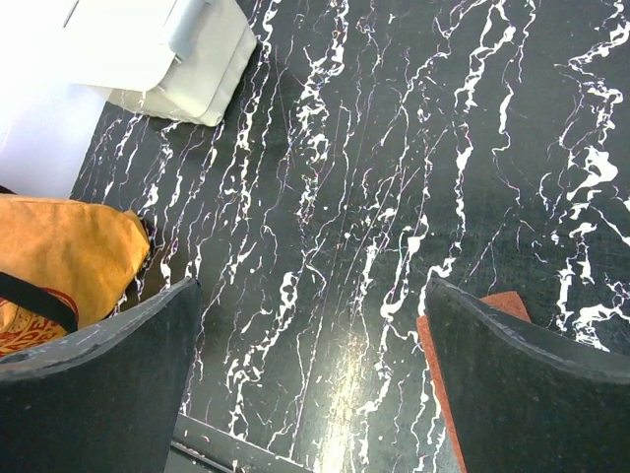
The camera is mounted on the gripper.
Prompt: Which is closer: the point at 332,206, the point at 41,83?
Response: the point at 332,206

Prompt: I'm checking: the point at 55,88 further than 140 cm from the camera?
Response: no

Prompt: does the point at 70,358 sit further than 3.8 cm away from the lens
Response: yes

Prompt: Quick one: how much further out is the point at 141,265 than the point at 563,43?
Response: 18.6 cm

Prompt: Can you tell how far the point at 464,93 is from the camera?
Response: 44.7 cm

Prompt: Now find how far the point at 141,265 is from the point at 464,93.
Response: 51.6 cm

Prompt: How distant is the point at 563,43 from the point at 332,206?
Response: 30.9 cm

